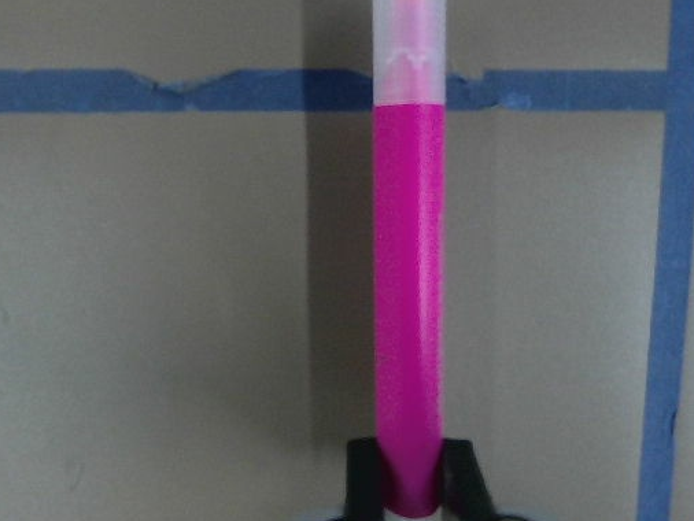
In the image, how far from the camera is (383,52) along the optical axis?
0.13 meters

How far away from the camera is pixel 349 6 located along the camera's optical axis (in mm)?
151

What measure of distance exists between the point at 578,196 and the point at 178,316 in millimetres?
106

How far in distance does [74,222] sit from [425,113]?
0.295ft

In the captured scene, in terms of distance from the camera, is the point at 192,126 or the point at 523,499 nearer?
the point at 192,126

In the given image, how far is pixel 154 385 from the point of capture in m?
0.17

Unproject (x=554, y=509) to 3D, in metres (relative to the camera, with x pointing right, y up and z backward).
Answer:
(0.058, -0.070, -0.179)

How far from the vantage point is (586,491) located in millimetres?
178

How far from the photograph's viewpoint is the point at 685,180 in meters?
0.16

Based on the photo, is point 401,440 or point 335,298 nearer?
point 401,440

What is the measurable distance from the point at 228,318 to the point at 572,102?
4.04 inches

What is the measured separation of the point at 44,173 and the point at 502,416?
132 millimetres

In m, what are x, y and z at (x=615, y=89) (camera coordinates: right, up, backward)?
(0.067, 0.043, -0.158)

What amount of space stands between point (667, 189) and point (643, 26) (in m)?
0.04

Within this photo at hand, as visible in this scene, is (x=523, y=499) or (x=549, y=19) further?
(x=523, y=499)

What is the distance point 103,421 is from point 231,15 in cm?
10.7

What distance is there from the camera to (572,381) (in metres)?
0.17

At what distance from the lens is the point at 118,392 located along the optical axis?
16.7 cm

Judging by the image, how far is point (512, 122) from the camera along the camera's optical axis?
15.8 centimetres

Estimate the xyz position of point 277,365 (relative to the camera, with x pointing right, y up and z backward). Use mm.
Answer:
(-18, -27, -167)

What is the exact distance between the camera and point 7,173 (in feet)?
0.51
